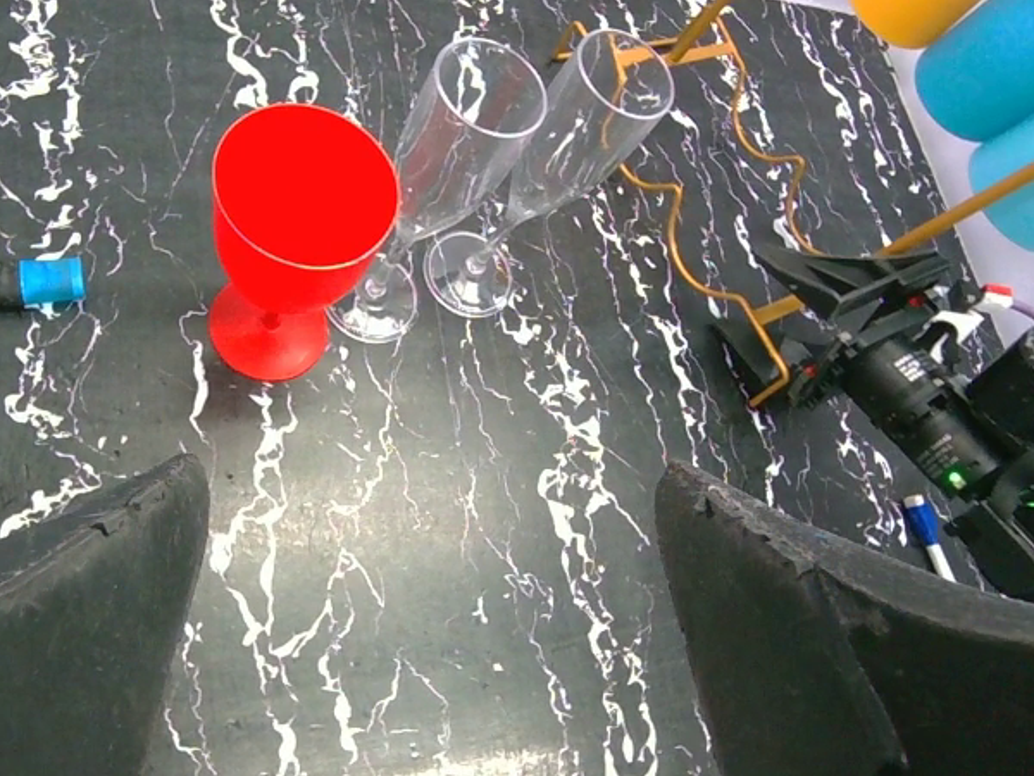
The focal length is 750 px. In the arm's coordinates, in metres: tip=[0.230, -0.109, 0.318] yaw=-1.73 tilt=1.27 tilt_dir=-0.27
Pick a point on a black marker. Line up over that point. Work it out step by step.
Black marker: at (0, 285)
Going straight down, the gripper lands at: (248, 607)
Offset right in the picture ≈ -0.154 m
Offset up in the picture ≈ 0.167 m
Picture right, in the arm's axes = (cos(yaw), sin(yaw)) = (cos(-1.73), sin(-1.73)) = (-0.159, -0.987)
Picture up, in the arm's axes = (-sin(yaw), cos(yaw)) = (0.987, -0.159)
Move = offset right * picture right + offset up * picture up = -0.154 * (-0.159, -0.987) + 0.167 * (0.987, -0.159) = (0.189, 0.125) m
Target = tip + move = (0.230, -0.109) + (0.189, 0.125) = (0.419, 0.016) m
Distance to move = sqrt(0.189^2 + 0.125^2) = 0.227 m
Lined up before moving (within 0.02 m)? 0.227 >= 0.02, so no
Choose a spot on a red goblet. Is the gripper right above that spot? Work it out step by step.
Red goblet: at (305, 185)
Going straight down, the gripper lands at: (248, 607)
Offset right in the picture ≈ -0.004 m
Offset up in the picture ≈ 0.195 m
Picture right, in the arm's axes = (cos(yaw), sin(yaw)) = (cos(-1.73), sin(-1.73)) = (-0.159, -0.987)
Picture up, in the arm's axes = (-sin(yaw), cos(yaw)) = (0.987, -0.159)
Move = offset right * picture right + offset up * picture up = -0.004 * (-0.159, -0.987) + 0.195 * (0.987, -0.159) = (0.193, -0.027) m
Target = tip + move = (0.230, -0.109) + (0.193, -0.027) = (0.423, -0.136) m
Distance to move = sqrt(0.193^2 + (-0.027)^2) = 0.195 m
Lined up (within 0.02 m)? 0.195 >= 0.02, so no
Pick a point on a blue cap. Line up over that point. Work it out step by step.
Blue cap: at (50, 280)
Going straight down, the gripper lands at: (248, 607)
Offset right in the picture ≈ -0.129 m
Offset up in the picture ≈ 0.174 m
Picture right, in the arm's axes = (cos(yaw), sin(yaw)) = (cos(-1.73), sin(-1.73)) = (-0.159, -0.987)
Picture up, in the arm's axes = (-sin(yaw), cos(yaw)) = (0.987, -0.159)
Move = offset right * picture right + offset up * picture up = -0.129 * (-0.159, -0.987) + 0.174 * (0.987, -0.159) = (0.192, 0.100) m
Target = tip + move = (0.230, -0.109) + (0.192, 0.100) = (0.422, -0.009) m
Distance to move = sqrt(0.192^2 + 0.100^2) = 0.216 m
Lined up before moving (within 0.02 m)? 0.216 >= 0.02, so no
